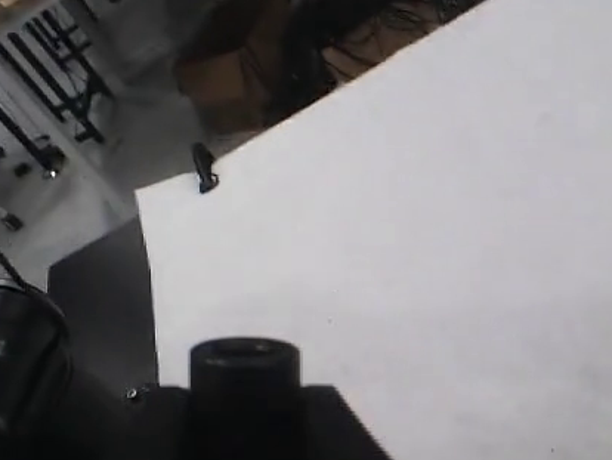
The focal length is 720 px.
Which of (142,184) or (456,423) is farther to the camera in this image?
(142,184)

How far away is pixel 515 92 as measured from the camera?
617 millimetres

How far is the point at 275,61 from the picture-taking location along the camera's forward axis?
2.220m

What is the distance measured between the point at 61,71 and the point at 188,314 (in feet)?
9.460

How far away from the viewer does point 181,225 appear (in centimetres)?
71.5

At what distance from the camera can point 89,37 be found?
340.6 cm

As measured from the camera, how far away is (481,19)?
71.3cm

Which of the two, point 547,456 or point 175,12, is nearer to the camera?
point 547,456

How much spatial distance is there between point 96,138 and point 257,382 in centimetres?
290.4

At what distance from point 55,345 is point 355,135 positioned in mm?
345

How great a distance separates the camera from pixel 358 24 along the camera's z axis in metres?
2.032

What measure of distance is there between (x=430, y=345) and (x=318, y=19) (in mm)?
1795

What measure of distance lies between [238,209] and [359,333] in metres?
0.220

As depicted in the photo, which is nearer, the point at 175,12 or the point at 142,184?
the point at 142,184

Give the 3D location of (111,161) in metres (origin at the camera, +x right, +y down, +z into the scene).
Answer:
(-0.727, -0.255, 2.662)

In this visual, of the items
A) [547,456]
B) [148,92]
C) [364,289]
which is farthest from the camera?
[148,92]

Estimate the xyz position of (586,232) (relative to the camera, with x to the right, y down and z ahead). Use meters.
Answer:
(0.180, 0.002, 0.489)

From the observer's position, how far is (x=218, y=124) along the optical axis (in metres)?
2.360

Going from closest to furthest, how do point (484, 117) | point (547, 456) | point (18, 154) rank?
point (547, 456) → point (484, 117) → point (18, 154)

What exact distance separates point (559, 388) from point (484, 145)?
22.9 centimetres

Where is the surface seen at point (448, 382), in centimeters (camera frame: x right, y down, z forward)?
(8.8, 9.5, 45.8)

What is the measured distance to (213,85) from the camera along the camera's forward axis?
7.279ft

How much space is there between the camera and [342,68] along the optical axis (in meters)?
2.053
